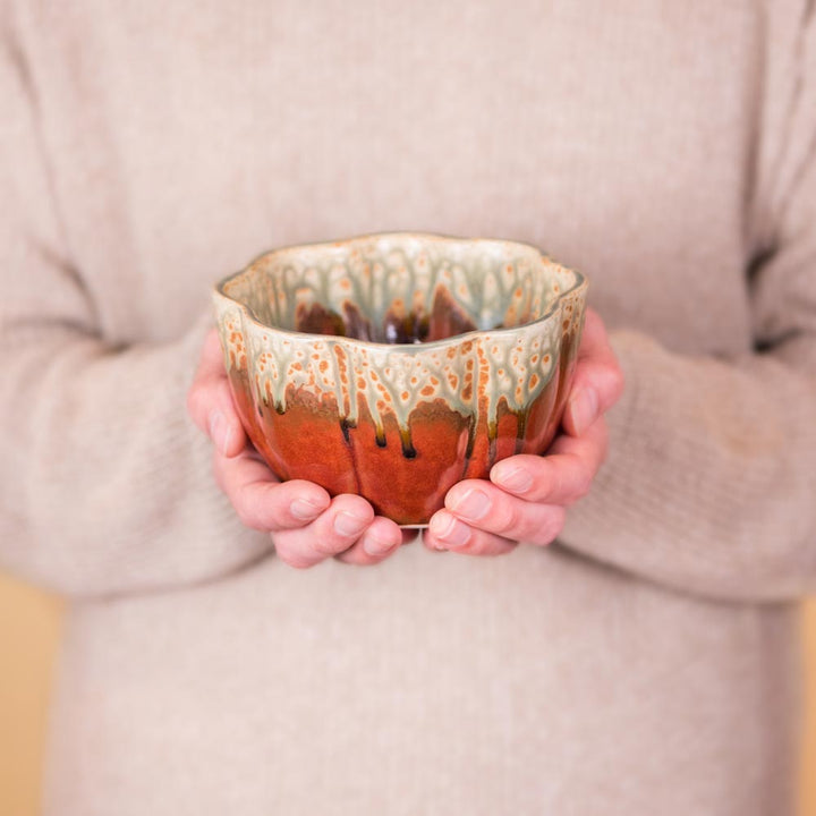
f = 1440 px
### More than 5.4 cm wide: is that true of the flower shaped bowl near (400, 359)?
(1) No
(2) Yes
(2) Yes

